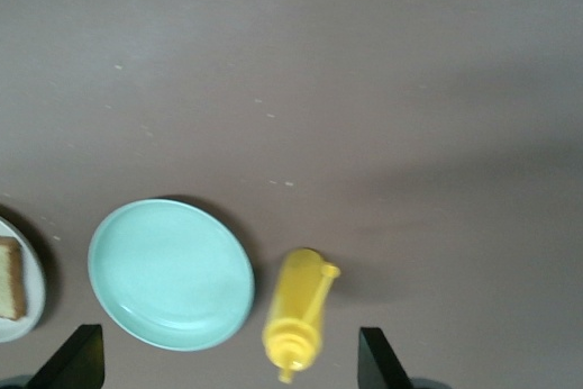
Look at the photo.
Prompt: In the camera's view, which way would the bottle at (x=292, y=328) need to slide to line up with the toast at (x=3, y=300): left or right?
Response: Left

Prompt: When shrinking the frame from the left edge only, which survives the crop longest, the toast at (x=3, y=300) or the bottle at (x=292, y=328)?
Response: The bottle

Prompt: With depth measured from the camera, does `depth(the toast at (x=3, y=300)) > depth(the bottle at (x=292, y=328))` hold?
Response: Yes

